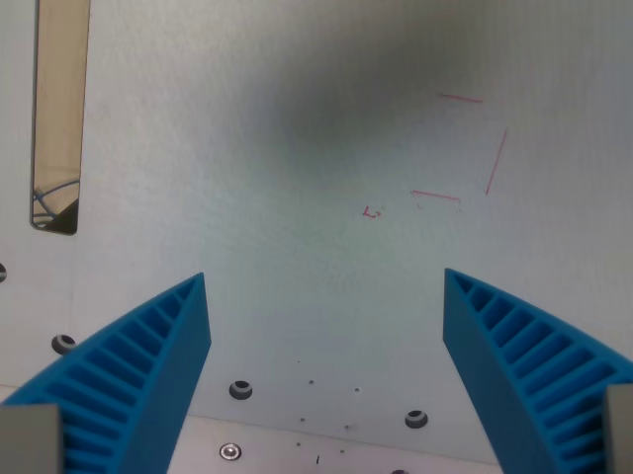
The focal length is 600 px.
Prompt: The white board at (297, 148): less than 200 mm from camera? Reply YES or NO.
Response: NO

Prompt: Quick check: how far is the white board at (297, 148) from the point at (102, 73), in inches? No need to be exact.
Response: 5 in

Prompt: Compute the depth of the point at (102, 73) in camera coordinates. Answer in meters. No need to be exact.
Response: 0.37 m

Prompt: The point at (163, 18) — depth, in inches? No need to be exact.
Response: 14 in

